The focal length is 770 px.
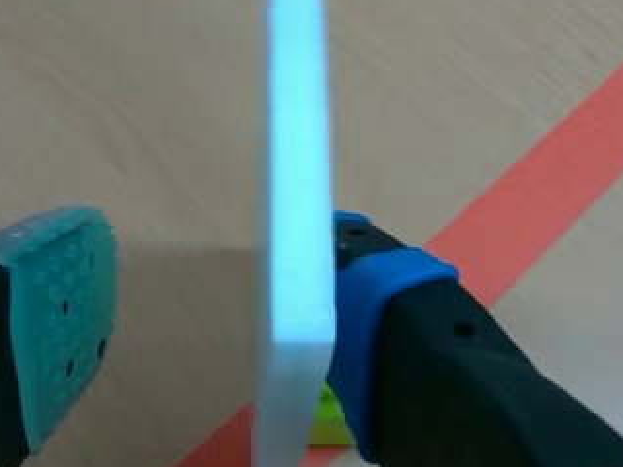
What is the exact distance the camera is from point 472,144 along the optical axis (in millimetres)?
191

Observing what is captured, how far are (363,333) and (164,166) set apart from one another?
9.9 cm

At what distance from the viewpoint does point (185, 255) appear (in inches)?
6.71

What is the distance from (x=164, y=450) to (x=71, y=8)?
0.122 m

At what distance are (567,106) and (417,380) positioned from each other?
135 millimetres

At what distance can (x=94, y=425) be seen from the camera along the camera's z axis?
151mm

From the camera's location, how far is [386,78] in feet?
0.653

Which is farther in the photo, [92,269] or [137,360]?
[137,360]

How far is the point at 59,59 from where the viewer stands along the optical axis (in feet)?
0.638

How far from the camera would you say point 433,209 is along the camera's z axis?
0.594 feet

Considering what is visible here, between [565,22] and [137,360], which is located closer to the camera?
[137,360]

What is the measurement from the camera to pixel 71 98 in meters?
0.189

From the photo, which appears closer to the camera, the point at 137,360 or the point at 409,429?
the point at 409,429

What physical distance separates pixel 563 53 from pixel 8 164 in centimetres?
14.7

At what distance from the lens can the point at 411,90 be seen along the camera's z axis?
19.8cm

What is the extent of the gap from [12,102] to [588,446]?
16.4cm

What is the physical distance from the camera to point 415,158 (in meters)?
0.188

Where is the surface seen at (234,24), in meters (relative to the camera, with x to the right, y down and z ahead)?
(-0.021, -0.057, 0.204)

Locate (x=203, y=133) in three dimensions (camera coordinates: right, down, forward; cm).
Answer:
(-2.7, -2.5, 18.6)

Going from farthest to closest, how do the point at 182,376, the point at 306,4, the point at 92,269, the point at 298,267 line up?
the point at 182,376, the point at 92,269, the point at 306,4, the point at 298,267

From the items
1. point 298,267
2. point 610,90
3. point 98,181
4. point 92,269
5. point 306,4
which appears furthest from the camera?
point 610,90

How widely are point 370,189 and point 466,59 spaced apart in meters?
0.050

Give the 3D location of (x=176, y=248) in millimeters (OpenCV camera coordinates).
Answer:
(-31, 3, 171)
